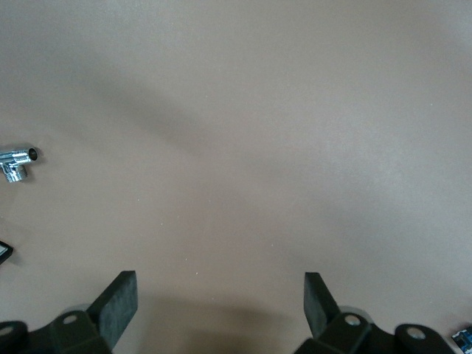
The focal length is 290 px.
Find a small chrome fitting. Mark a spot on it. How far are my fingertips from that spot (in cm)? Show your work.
Where the fingertips would meet: at (220, 288), depth ≈ 16.4 cm
Small chrome fitting: at (18, 163), depth ≈ 32.1 cm
Ahead = object depth − fingertip depth = 32.1 − 16.4 = 15.7 cm
Right of the fingertips ≈ -23.8 cm
Down from the fingertips ≈ -8.1 cm
Total distance = √(ahead² + right² + down²) = √(15.7² + (-23.8)² + (-8.1)²) = 29.6 cm
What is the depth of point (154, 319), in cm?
41.3
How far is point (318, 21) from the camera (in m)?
0.295
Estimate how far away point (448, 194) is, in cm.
36.1
